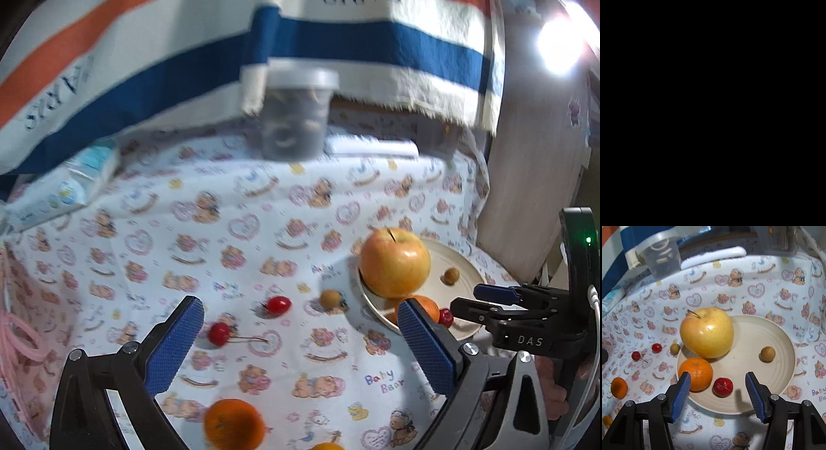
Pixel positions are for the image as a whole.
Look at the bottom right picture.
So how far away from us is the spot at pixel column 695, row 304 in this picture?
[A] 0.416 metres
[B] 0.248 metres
B
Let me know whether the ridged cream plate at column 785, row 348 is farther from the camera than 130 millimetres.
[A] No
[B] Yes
B
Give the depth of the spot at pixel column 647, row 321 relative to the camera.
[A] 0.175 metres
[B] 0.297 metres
B
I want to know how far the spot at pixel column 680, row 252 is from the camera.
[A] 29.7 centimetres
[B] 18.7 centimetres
A
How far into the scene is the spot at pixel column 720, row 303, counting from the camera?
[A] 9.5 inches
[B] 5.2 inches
A
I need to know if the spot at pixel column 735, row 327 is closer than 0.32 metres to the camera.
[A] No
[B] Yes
B
